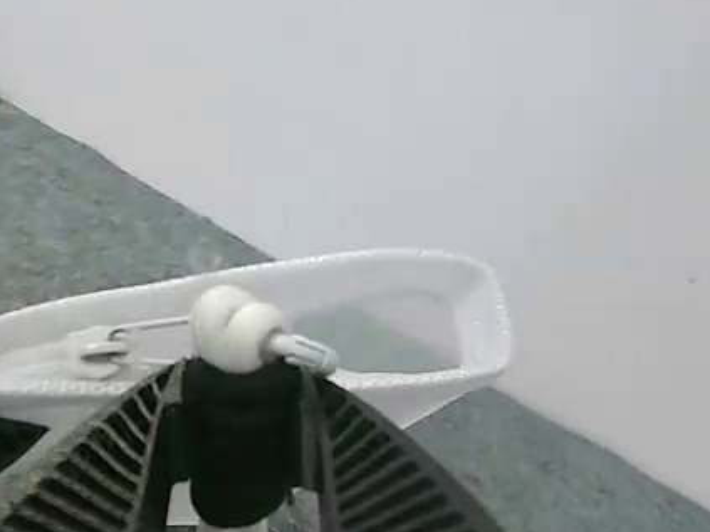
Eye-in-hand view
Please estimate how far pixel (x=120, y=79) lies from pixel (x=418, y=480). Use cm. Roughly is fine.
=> Looks like 48 centimetres.
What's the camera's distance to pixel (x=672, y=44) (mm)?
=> About 397 millimetres from the camera.
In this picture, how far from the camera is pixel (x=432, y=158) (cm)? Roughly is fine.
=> Estimated at 47 centimetres.
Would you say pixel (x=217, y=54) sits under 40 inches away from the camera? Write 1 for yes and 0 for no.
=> 1
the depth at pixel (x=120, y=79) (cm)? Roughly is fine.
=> Roughly 52 centimetres from the viewpoint.
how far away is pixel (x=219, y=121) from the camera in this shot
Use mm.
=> I'd say 506 millimetres.
